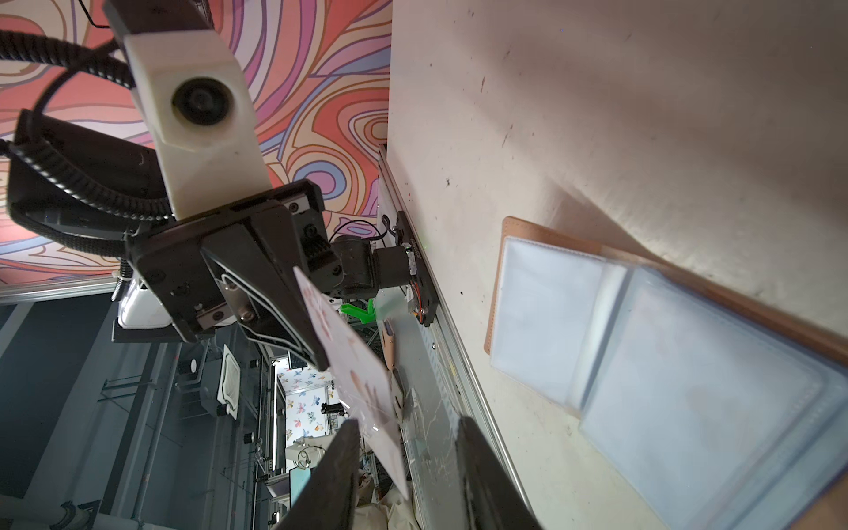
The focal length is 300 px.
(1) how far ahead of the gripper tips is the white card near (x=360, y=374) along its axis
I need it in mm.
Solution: 10 mm
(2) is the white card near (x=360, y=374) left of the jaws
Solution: yes
